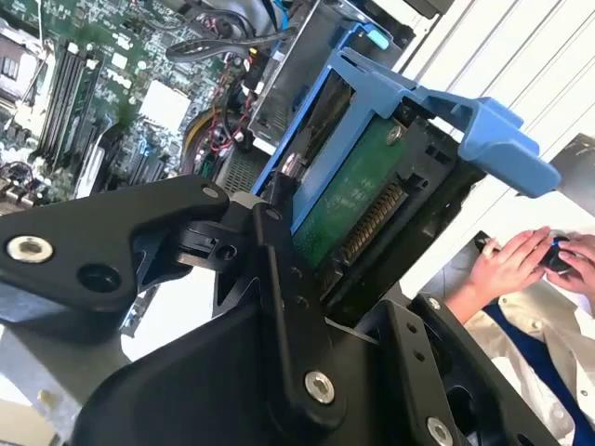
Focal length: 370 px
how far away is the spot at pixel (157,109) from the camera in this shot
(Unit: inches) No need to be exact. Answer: Roughly 16 inches from the viewpoint.
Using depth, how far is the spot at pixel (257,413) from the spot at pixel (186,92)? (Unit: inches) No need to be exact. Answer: I get 16 inches.
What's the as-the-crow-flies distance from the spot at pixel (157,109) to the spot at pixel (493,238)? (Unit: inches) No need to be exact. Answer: They're about 23 inches apart.
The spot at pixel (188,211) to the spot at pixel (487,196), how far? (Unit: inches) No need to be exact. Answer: They're about 19 inches apart.
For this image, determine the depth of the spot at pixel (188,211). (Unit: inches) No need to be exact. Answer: Approximately 4 inches.
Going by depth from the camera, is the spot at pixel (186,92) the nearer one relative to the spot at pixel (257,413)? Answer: no
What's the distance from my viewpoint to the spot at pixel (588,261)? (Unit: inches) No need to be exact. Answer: I'd say 24 inches.
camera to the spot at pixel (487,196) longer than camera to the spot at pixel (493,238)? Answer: no
